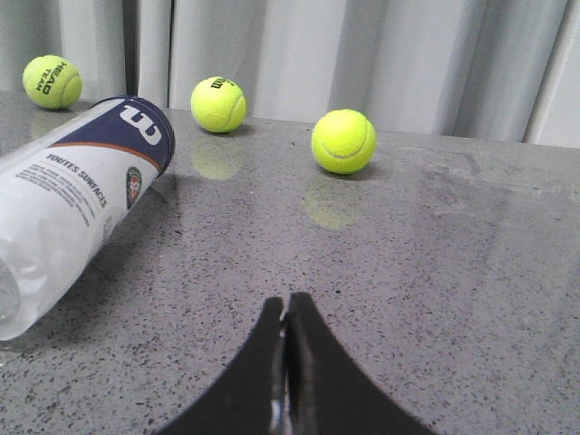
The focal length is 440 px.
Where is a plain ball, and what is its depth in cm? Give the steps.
Pixel: (343, 141)
Edges: (343, 109), (343, 174)
Size in the image = 174 - 109 = 65 px
True size ~ 6.5 cm
Depth = focal length * true size / size in the image = 440 * 6.5 / 65 = 44.0 cm
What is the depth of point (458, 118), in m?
0.68
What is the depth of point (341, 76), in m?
0.63
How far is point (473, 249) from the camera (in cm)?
34.8
